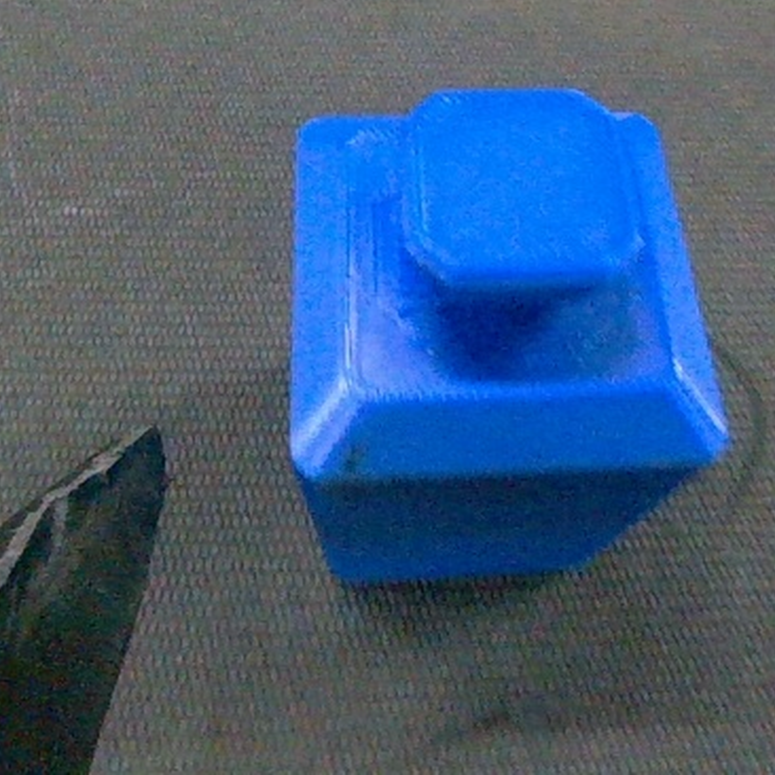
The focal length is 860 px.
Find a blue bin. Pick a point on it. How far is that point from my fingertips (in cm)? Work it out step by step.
Where the fingertips would meet: at (516, 480), depth ≈ 10.0 cm
Blue bin: at (505, 392), depth ≈ 8.9 cm
Forward = object depth − fingertip depth = 8.9 − 10.0 = -1.1 cm
Right of the fingertips ≈ -0.2 cm
Down from the fingertips ≈ -1.2 cm
Total distance = √(forward² + right² + down²) = √((-1.1)² + (-0.2)² + (-1.2)²) = 1.6 cm
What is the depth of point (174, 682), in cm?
14.0
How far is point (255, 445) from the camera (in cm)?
15.9
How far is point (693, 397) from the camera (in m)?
0.09
